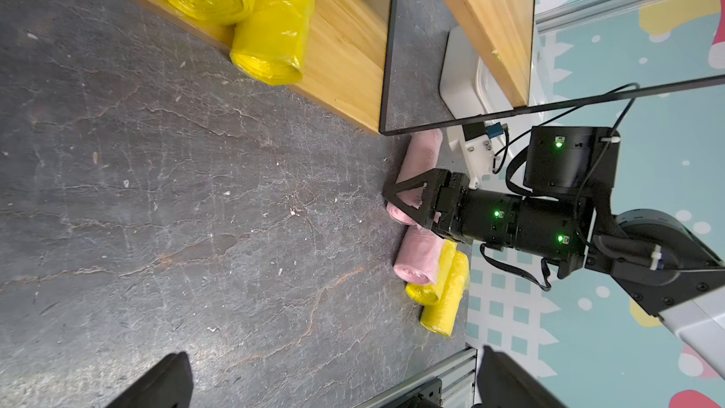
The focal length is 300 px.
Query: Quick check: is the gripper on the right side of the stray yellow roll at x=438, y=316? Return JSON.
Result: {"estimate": false}
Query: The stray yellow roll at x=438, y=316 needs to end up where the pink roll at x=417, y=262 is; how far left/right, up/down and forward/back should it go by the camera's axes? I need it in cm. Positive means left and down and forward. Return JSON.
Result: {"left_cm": 5.0, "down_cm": -9.0, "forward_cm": -6.0}
